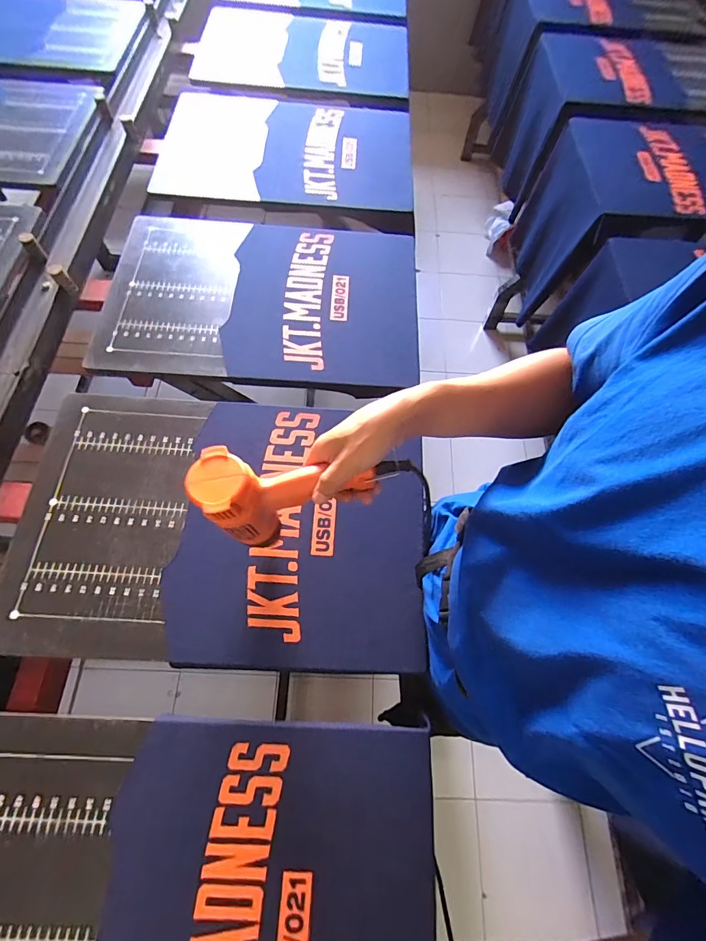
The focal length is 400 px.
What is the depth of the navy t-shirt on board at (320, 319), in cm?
80.4
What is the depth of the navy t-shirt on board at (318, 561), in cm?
60.0
